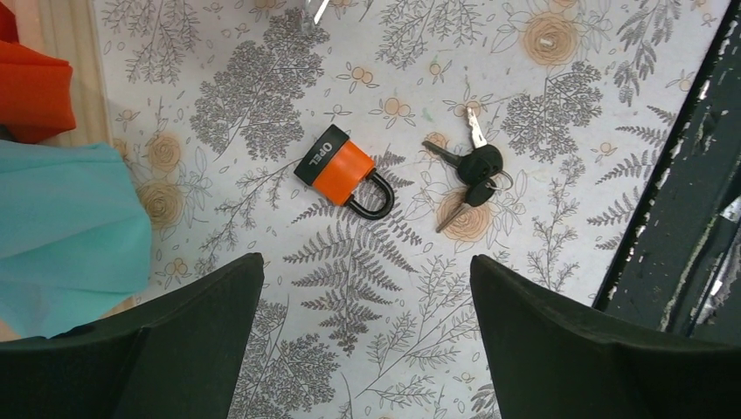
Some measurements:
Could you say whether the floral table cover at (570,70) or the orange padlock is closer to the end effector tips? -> The orange padlock
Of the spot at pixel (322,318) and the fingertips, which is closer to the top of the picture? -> The fingertips
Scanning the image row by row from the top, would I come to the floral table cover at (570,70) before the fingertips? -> Yes
